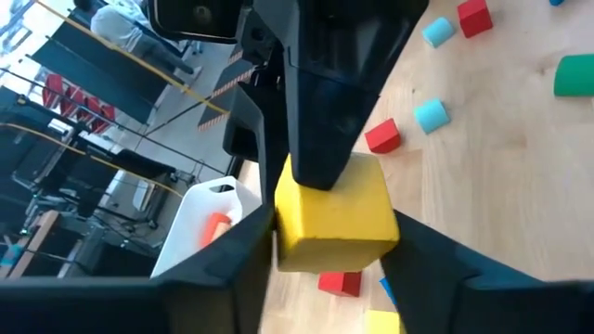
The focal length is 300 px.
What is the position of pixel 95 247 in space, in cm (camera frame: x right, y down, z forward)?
(-142.9, 54.2, 208.7)

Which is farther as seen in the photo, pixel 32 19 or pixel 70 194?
pixel 32 19

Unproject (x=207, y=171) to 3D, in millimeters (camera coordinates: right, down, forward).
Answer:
(-829, 11, 2718)

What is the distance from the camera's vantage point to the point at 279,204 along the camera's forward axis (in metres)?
0.099

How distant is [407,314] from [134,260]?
2.556 metres

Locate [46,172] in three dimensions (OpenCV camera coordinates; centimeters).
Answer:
(-210.9, 1.8, 248.7)

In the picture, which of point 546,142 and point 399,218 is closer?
point 399,218

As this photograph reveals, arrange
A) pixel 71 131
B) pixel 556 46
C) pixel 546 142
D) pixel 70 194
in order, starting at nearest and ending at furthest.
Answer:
pixel 546 142 → pixel 556 46 → pixel 71 131 → pixel 70 194

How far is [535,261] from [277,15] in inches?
9.76

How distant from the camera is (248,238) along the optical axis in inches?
3.05

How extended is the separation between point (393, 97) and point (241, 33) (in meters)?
0.294

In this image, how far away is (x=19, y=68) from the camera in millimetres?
3490

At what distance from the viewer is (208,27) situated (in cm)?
15.6

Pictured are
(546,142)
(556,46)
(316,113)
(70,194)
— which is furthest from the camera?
(70,194)

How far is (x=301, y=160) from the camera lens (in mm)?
84

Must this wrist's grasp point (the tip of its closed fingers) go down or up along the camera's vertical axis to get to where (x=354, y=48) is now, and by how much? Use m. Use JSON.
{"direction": "up", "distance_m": 0.060}

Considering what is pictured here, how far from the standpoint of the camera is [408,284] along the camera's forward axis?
0.082m

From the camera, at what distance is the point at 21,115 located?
7.661ft

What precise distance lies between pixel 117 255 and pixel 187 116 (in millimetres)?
2238

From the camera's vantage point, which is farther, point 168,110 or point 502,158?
point 168,110

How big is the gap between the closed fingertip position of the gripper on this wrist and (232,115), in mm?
87

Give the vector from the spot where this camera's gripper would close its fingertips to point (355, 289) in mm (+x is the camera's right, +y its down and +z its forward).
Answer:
(45, 98, 186)

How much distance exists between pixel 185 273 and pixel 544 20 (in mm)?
412

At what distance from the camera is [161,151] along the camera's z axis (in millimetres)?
3833

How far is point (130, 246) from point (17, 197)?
116.7cm

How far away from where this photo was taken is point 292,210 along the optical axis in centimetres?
8.7

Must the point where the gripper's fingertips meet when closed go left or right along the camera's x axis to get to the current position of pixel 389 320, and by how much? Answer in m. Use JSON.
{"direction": "right", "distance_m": 0.062}
